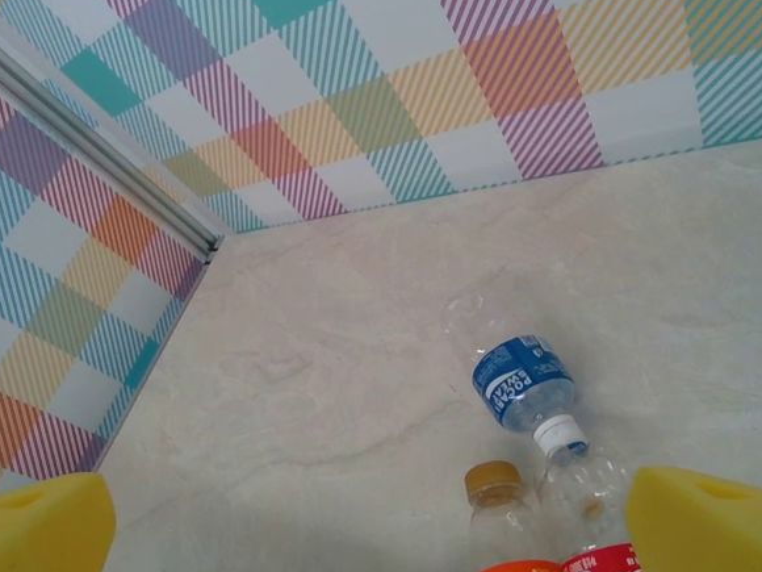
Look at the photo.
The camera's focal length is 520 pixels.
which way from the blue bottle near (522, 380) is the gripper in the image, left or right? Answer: left
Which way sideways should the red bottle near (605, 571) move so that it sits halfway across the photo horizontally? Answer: left
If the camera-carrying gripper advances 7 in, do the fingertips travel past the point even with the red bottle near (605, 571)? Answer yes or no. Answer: yes
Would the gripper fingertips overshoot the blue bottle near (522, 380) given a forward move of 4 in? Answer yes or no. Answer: no
